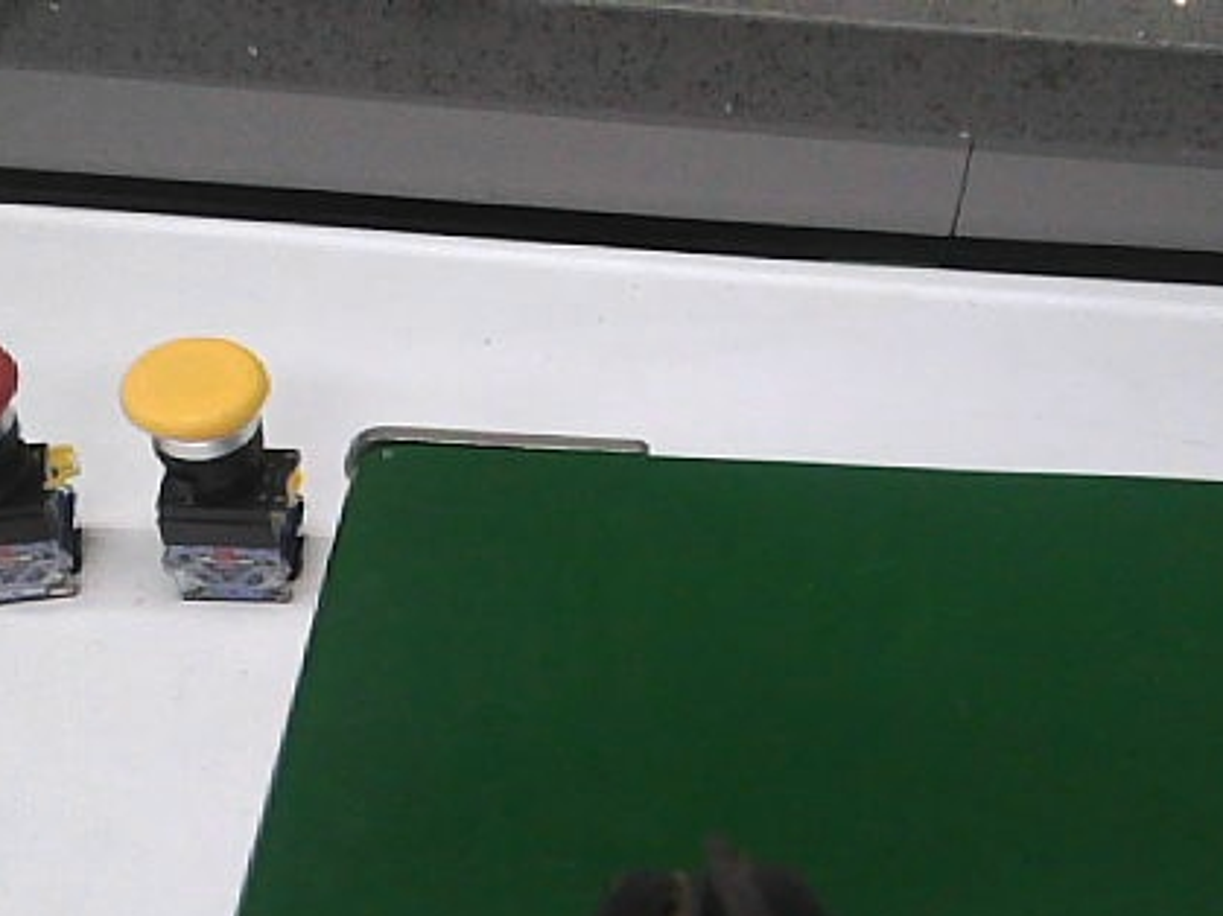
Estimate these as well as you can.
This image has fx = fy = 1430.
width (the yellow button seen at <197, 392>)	0.037 m
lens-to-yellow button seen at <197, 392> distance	0.381 m
